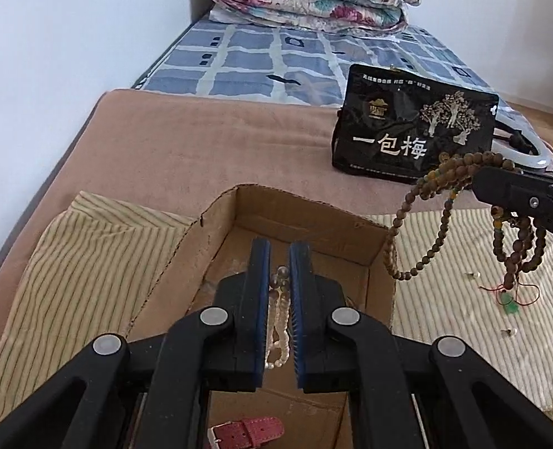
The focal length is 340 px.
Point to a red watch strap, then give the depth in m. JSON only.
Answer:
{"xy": [244, 434], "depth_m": 0.184}

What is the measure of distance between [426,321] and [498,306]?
103mm

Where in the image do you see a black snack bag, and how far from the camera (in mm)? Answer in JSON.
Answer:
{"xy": [410, 140], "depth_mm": 440}

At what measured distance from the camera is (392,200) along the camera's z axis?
0.442 meters

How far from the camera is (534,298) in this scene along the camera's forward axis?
333 mm

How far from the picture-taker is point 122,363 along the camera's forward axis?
6.5 centimetres

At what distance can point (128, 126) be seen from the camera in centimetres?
48.0

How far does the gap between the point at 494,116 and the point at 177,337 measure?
1.674 feet

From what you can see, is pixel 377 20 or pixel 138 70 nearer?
pixel 138 70

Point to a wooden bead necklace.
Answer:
(419, 239)

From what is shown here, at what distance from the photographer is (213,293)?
308 mm

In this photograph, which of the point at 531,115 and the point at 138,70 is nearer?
the point at 138,70

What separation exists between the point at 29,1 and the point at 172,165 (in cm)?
29.1

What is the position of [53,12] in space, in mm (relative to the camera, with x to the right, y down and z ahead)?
(-297, -260, 314)

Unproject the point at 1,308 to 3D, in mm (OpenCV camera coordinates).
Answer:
(-271, 100, 256)

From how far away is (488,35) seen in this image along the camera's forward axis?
1389mm

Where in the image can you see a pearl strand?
[276,328]

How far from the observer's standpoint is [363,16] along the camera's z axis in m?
0.983

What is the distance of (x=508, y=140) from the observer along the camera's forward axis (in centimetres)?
59.9

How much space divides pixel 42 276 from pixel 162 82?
50.7cm

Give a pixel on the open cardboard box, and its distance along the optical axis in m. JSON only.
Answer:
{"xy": [304, 225], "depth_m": 0.346}

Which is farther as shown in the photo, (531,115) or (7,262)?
(531,115)

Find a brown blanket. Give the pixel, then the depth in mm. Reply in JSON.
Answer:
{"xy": [192, 140], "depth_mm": 484}
